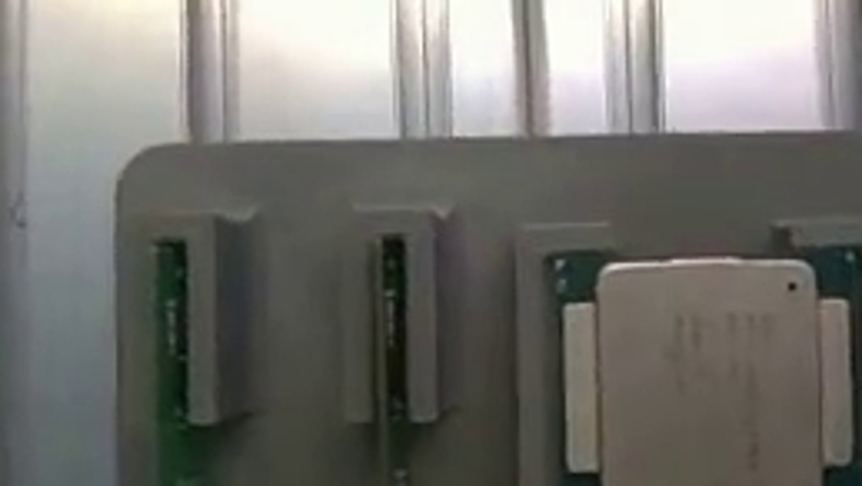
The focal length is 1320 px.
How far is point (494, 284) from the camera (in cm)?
23.6
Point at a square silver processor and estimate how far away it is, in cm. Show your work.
Pixel: (707, 351)
Endpoints: (600, 386), (817, 386)
Apparent span = 817 - 600 = 217 px
True span ≈ 3.7 cm
Depth = focal length × true span / apparent span = 1320 × 3.7 / 217 = 22.5 cm
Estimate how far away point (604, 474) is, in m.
0.22
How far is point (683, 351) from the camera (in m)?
0.22
